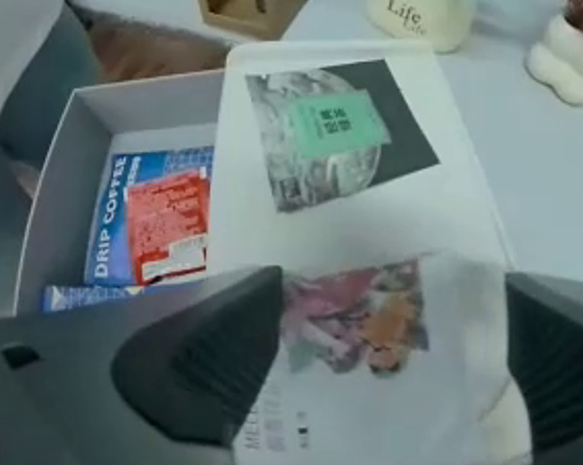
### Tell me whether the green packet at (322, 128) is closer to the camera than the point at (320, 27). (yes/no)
Yes

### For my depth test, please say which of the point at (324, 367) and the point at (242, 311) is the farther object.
Looks like the point at (324, 367).

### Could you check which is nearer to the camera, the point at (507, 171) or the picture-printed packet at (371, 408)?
That's the picture-printed packet at (371, 408).

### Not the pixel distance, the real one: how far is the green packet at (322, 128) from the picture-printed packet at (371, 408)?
I'd say 131 millimetres.

